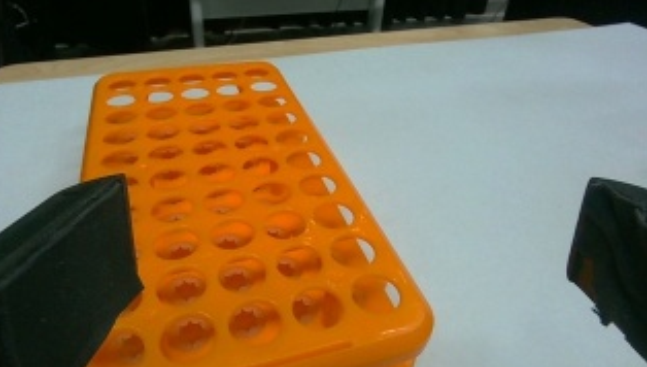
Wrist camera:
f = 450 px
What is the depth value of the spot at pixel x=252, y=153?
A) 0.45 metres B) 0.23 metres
B
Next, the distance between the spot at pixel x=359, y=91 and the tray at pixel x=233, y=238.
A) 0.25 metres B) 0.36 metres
A
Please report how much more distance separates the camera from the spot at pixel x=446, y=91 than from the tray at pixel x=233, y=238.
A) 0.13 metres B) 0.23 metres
B
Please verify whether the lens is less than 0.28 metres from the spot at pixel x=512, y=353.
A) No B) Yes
B
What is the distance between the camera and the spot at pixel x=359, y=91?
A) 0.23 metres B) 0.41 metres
B
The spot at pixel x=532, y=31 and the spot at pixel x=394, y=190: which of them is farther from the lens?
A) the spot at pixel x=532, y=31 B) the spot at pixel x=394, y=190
A
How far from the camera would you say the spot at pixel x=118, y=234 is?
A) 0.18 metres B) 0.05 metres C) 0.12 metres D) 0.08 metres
D
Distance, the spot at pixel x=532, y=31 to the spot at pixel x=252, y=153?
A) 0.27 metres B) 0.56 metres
B
